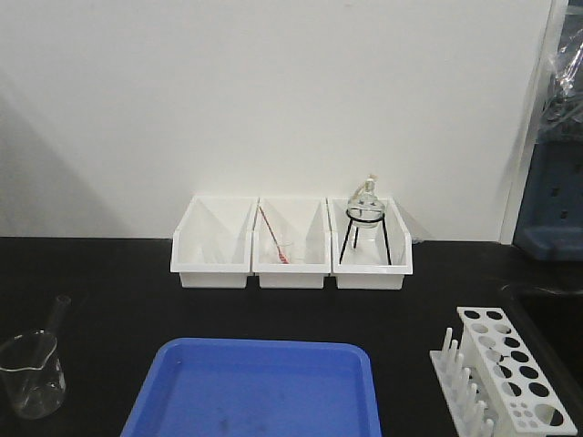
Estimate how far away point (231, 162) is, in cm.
102.3
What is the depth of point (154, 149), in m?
1.012
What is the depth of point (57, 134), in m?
1.006
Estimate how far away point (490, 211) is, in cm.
107.2
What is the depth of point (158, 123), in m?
0.989
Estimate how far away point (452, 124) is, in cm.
98.6
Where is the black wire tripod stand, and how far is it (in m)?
(351, 218), 1.047 m
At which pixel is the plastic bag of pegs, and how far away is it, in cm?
(561, 115), 87.5 cm
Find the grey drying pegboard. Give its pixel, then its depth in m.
(550, 225), 1.038 m
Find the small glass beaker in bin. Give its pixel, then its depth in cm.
(284, 246), 104.4 cm
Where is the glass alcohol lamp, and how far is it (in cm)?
(367, 213), 94.1 cm
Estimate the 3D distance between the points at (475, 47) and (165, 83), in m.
0.653
